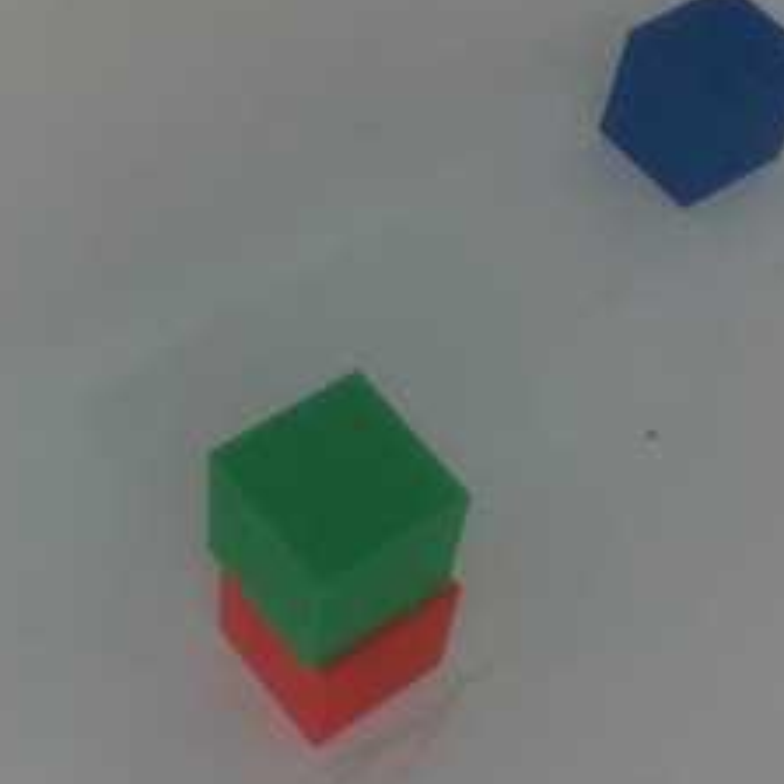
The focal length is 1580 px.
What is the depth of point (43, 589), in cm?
52.1
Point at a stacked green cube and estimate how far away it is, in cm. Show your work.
Location: (341, 502)
Edge pixels: (236, 580), (435, 455)
Apparent span = sqrt((435 - 236)^2 + (580 - 455)^2) = 235 px
True span: about 6.5 cm
Distance = focal length * true span / apparent span = 1580 * 6.5 / 235 = 43.7 cm
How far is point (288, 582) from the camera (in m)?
0.412
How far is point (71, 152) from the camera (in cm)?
65.0
